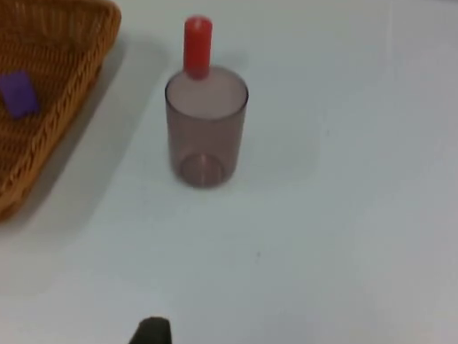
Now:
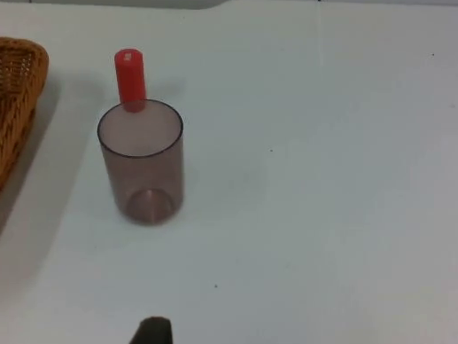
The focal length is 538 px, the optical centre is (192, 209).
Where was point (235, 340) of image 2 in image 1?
[270, 308]
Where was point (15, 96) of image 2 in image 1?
[84, 50]
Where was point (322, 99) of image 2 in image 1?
[383, 90]
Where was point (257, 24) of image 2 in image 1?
[326, 8]
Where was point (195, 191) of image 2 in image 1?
[246, 163]
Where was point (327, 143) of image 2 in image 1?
[383, 133]
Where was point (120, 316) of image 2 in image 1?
[162, 270]
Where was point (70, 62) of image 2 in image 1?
[138, 24]
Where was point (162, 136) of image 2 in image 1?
[224, 103]
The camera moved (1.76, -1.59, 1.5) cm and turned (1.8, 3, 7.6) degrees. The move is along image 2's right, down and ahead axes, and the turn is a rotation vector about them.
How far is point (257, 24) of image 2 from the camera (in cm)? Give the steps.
Same point in image 1: (326, 8)
Lens distortion: small
With the camera's turn undone = (326, 8) rotated by (-1.8, -3, -7.6) degrees = (269, 15)
Parallax in x = 269 - 257 = 12 px
Pixels from centre = 269 - 192 = 77 px
Depth = (focal length * move right - pixels from centre * move ahead) / parallax = (538 * 1.76 - 77 * 1.5) / 12 = (946.88 - 115.5) / 12 = 831.38 / 12 = 69.3 cm
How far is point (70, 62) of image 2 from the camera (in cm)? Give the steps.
Same point in image 1: (138, 24)
Lens distortion: small
With the camera's turn undone = (138, 24) rotated by (-1.8, -3, -7.6) degrees = (87, 52)
Parallax in x = 87 - 70 = 17 px
Pixels from centre = 87 - 192 = -105 px
Depth = (focal length * move right - pixels from centre * move ahead) / parallax = (538 * 1.76 - (-105) * 1.5) / 17 = (946.88 - (-157.5)) / 17 = 1104.38 / 17 = 65.0 cm
